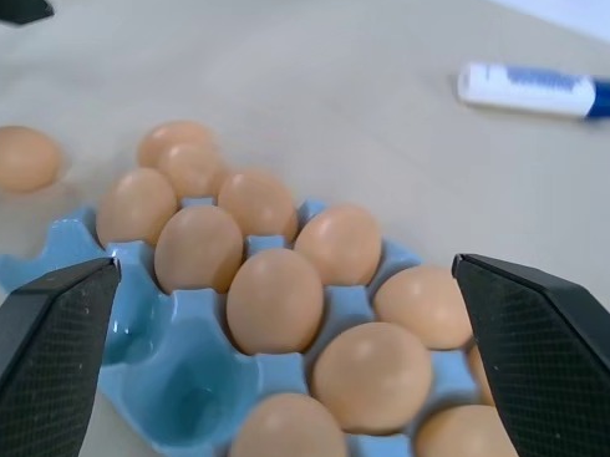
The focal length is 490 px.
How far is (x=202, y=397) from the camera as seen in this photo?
19.1 centimetres

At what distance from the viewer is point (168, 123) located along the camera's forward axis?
0.30 m

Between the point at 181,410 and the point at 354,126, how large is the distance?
28.1 centimetres

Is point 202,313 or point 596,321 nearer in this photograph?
point 596,321

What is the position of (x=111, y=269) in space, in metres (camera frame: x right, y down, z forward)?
(-0.040, 0.008, 0.098)

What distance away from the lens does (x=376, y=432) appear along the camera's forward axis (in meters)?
0.17

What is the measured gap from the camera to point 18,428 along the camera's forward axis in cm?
5.8

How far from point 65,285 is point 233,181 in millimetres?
174

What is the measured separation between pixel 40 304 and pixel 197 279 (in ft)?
0.44

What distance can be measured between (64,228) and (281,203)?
0.352 ft

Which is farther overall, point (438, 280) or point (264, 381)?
point (438, 280)

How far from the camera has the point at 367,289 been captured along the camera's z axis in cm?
22.8

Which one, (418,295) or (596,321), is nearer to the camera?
(596,321)

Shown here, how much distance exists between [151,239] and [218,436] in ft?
0.33

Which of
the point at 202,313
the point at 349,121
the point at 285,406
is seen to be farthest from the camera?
the point at 349,121

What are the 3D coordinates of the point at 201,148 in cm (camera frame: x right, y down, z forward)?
(-5.8, -4.4, 27.0)

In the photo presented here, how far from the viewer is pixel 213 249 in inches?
8.15

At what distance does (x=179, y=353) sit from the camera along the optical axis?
0.612 feet

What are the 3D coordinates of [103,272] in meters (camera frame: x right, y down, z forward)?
(-0.039, 0.008, 0.093)

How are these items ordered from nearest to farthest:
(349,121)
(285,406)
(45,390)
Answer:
(45,390), (285,406), (349,121)

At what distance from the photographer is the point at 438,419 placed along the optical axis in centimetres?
17.7

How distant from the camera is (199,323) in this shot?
187 mm

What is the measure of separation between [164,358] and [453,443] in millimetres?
107
